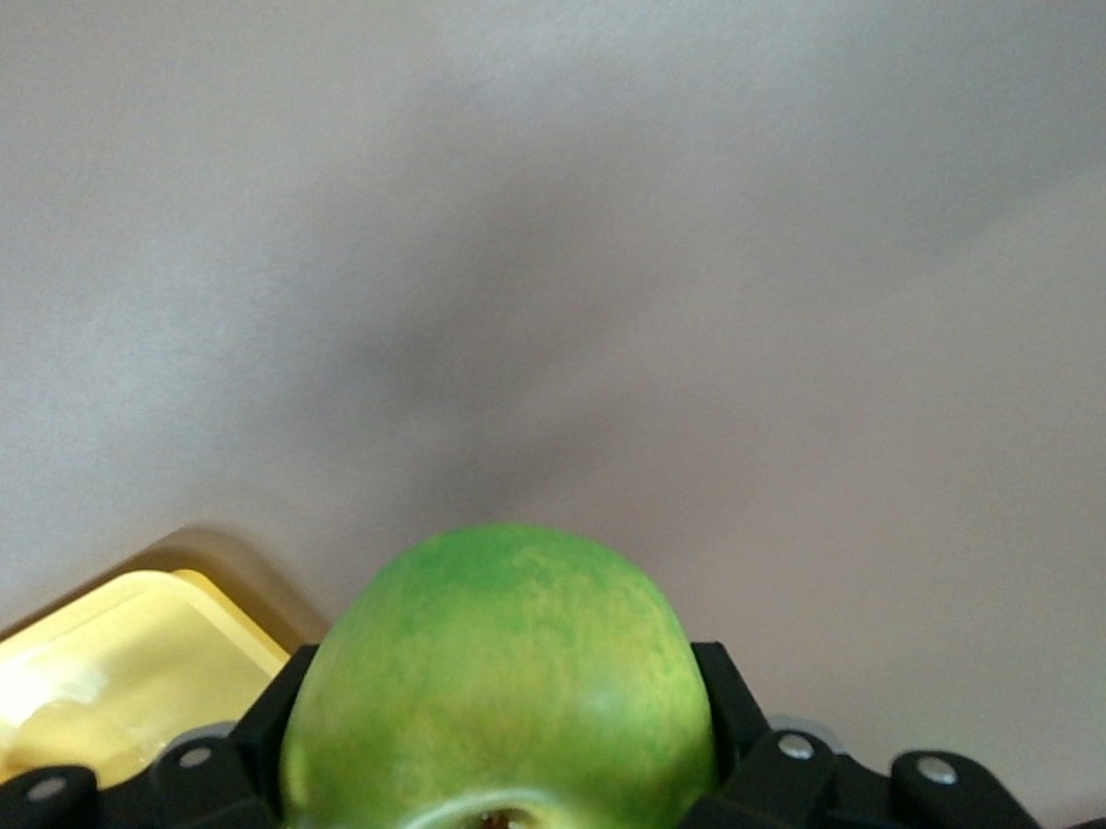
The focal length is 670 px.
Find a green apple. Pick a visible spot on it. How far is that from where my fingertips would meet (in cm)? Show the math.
Where the fingertips would meet: pixel (513, 660), depth ≈ 16.4 cm
Green apple: pixel (508, 681), depth ≈ 10.5 cm
Ahead = object depth - fingertip depth = 10.5 - 16.4 = -5.9 cm
Right of the fingertips ≈ 0.3 cm
Down from the fingertips ≈ -1.8 cm
Distance = sqrt(ahead^2 + right^2 + down^2) = sqrt((-5.9)^2 + 0.3^2 + (-1.8)^2) = 6.2 cm
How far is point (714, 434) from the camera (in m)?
0.34
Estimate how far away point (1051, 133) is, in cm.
27.3
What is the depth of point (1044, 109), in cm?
26.9
